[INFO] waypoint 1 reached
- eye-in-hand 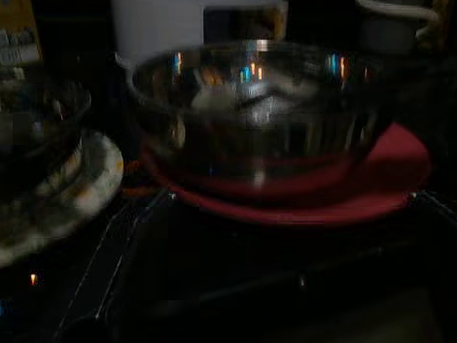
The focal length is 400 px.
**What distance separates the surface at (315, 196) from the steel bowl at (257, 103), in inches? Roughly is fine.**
3

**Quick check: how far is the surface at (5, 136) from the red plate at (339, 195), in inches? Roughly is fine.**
9

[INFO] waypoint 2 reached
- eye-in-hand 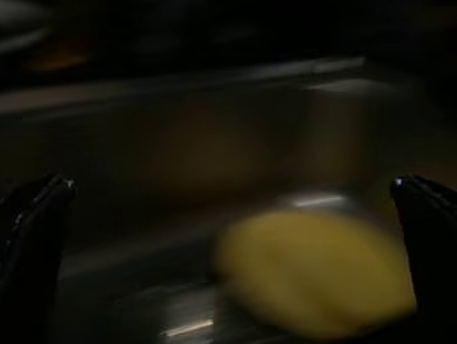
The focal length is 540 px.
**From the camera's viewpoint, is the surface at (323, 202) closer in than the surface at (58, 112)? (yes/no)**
No

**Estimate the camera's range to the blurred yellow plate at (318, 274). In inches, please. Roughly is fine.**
23

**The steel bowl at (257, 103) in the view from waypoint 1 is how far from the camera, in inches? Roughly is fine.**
11

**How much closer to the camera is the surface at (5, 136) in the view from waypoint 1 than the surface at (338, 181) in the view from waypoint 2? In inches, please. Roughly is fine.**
17

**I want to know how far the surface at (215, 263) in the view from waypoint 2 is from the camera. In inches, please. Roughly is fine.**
24

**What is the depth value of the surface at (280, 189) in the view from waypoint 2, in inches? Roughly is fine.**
28

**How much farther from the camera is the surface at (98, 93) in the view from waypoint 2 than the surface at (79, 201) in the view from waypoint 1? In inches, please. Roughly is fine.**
11

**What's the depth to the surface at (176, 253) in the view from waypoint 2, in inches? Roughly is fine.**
24

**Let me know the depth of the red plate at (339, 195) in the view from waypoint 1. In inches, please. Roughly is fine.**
10

